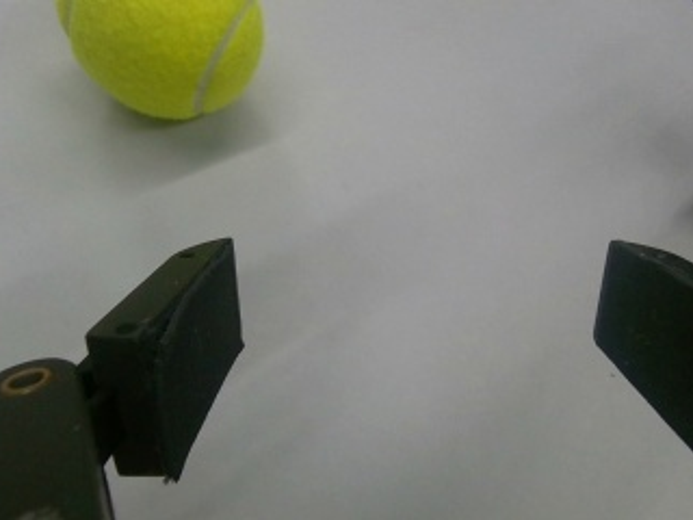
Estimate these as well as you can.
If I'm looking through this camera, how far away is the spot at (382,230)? about 7.7 inches
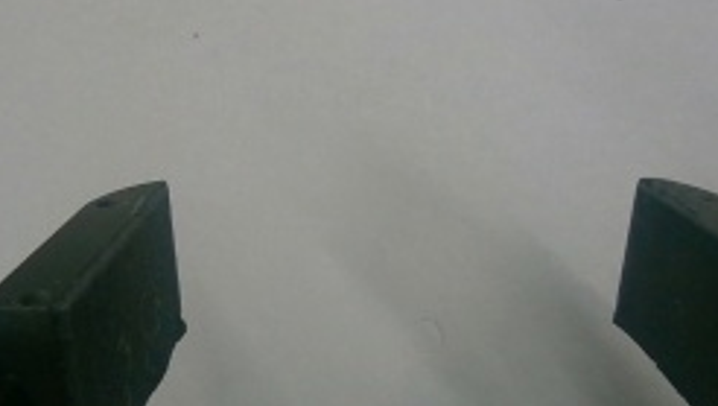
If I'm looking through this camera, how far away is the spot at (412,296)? about 5.4 inches
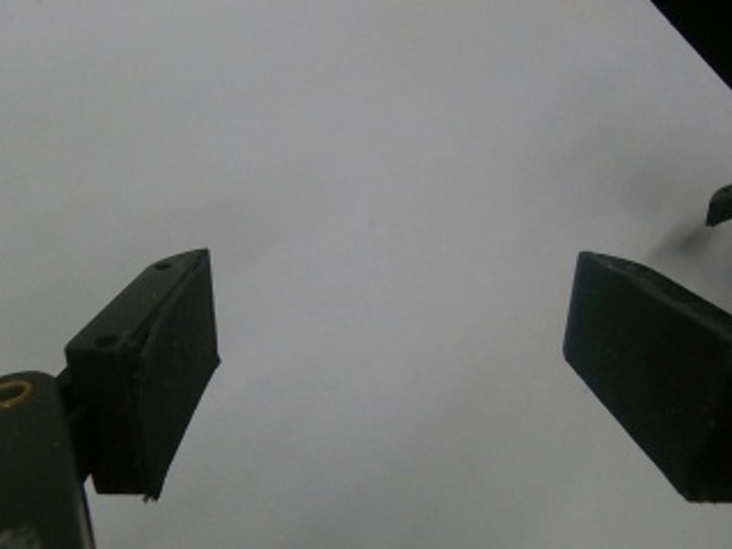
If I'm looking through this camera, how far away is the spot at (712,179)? about 15.2 inches
